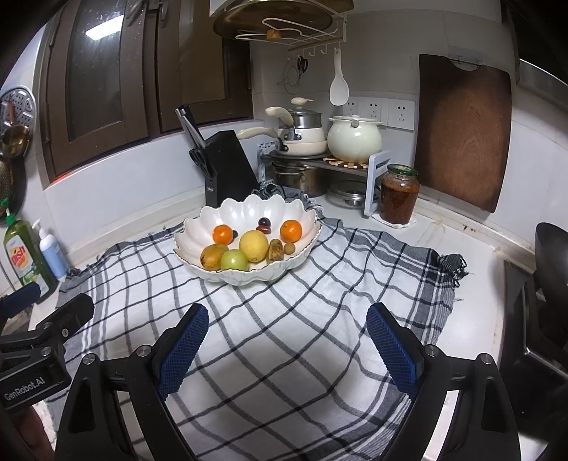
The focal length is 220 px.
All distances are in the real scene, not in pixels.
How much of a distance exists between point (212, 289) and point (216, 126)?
1.820 ft

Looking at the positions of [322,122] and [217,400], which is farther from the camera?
[322,122]

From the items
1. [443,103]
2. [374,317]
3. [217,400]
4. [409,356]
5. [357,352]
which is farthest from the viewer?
[443,103]

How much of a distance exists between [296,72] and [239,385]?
2.744 feet

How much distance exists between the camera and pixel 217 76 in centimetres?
57.8

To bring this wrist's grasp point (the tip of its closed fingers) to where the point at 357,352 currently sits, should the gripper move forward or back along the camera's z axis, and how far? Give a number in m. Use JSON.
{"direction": "forward", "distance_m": 0.109}

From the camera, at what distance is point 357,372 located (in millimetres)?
222

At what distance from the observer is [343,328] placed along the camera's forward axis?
284 mm

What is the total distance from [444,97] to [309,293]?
0.59 metres

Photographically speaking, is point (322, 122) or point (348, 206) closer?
point (348, 206)

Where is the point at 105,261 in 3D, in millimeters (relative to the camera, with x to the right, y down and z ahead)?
(-479, 46, 430)

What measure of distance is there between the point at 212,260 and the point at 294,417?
0.28 m

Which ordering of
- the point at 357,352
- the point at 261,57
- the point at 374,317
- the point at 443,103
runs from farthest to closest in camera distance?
1. the point at 261,57
2. the point at 443,103
3. the point at 357,352
4. the point at 374,317

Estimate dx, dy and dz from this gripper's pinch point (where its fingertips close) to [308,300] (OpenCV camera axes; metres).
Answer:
(0.032, 0.053, 0.205)

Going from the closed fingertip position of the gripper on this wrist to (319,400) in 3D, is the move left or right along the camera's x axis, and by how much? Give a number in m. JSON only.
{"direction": "right", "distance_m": 0.036}

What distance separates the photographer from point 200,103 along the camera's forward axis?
0.59 m

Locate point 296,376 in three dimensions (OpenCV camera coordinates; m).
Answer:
(0.012, 0.160, 0.229)

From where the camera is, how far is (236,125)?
65.9cm

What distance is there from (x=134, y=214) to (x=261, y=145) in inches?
18.29

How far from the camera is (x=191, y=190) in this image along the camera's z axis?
25.40 inches

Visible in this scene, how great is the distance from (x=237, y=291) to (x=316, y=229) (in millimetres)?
179

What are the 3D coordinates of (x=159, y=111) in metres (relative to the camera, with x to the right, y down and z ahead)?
(-0.399, -0.416, 0.508)

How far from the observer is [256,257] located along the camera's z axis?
0.38 m

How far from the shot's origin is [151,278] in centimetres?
38.5

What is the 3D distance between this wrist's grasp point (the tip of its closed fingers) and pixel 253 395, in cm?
16.6

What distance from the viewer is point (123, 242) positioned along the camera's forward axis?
48.1 cm

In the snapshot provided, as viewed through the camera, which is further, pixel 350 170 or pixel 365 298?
pixel 350 170
